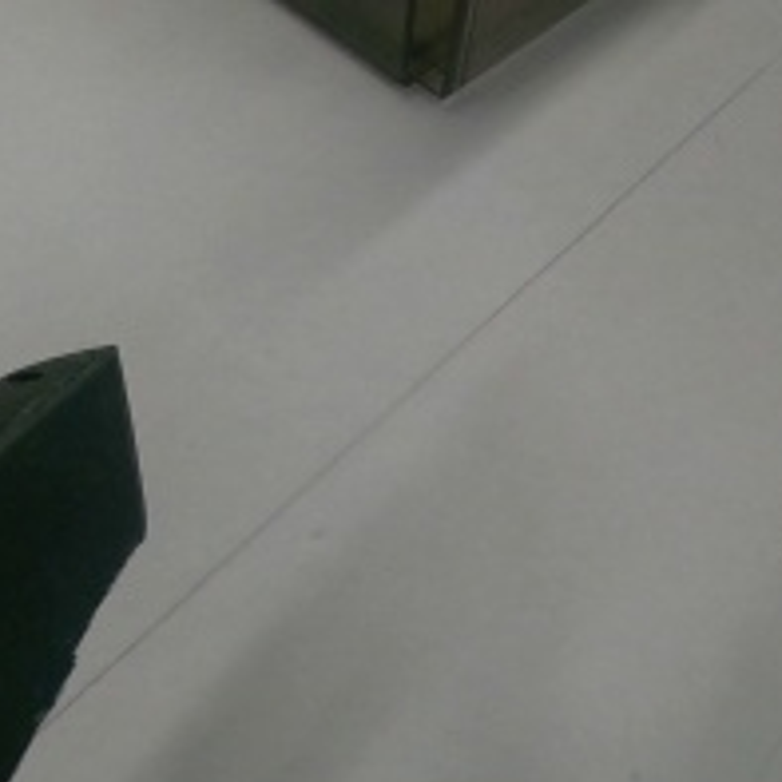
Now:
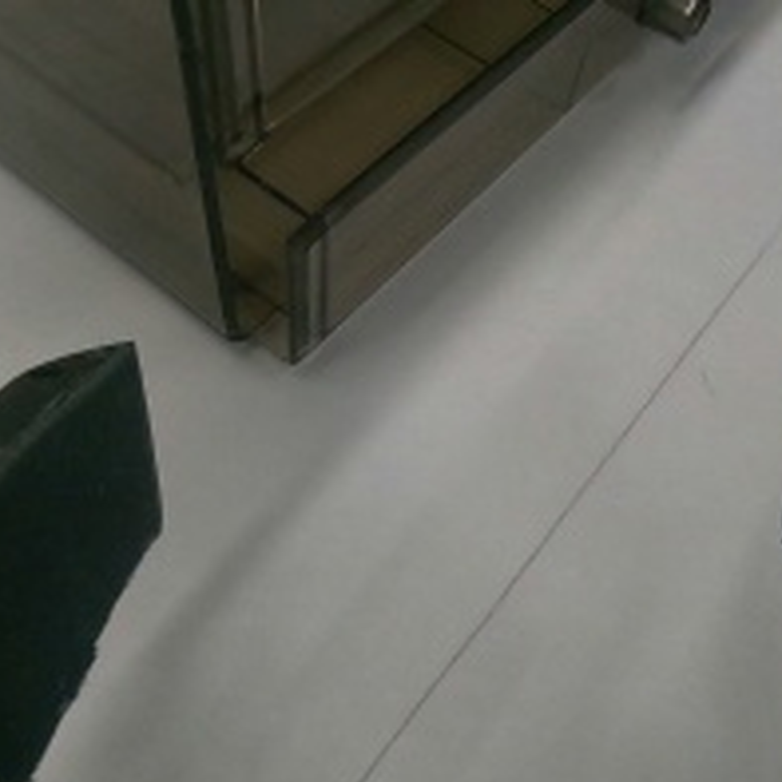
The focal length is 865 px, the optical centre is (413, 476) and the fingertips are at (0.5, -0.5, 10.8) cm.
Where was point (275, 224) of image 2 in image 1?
[447, 9]
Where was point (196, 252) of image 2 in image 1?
[385, 26]
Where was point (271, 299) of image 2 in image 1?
[434, 60]
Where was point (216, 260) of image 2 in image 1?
[406, 31]
